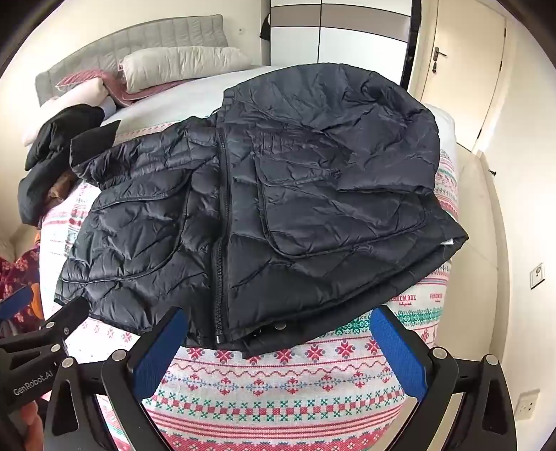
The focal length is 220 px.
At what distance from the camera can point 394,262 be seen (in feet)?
0.629

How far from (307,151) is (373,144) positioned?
10.0 cm

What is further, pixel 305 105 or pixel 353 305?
pixel 305 105

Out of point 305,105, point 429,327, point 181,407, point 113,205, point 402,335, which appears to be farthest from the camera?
point 305,105

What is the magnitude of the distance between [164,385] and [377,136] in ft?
1.303

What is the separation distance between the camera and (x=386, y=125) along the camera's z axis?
291 mm

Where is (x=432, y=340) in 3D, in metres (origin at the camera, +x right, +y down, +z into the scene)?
(0.170, 0.122, 0.170)

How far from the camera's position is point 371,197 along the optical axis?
0.235 meters

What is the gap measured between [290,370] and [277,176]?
23.0cm

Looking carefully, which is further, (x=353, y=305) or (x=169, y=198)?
(x=169, y=198)

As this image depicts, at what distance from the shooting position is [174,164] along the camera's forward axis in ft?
1.115

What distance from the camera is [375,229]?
0.687 ft

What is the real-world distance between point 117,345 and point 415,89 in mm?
2810

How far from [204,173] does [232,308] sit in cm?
23.1

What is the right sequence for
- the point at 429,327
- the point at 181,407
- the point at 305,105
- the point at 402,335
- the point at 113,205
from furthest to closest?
the point at 305,105, the point at 113,205, the point at 429,327, the point at 181,407, the point at 402,335

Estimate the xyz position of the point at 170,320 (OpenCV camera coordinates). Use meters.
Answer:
(-0.052, 0.044, 0.088)

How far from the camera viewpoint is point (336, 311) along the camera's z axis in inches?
6.73

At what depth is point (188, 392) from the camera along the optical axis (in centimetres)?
12.7

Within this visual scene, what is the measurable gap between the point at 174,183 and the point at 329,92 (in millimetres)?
344

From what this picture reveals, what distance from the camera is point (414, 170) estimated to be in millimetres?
188

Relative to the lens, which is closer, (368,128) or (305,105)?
(368,128)

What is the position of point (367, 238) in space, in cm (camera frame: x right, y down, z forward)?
(8.8, 1.2, 20.4)

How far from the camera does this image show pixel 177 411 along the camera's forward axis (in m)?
0.113
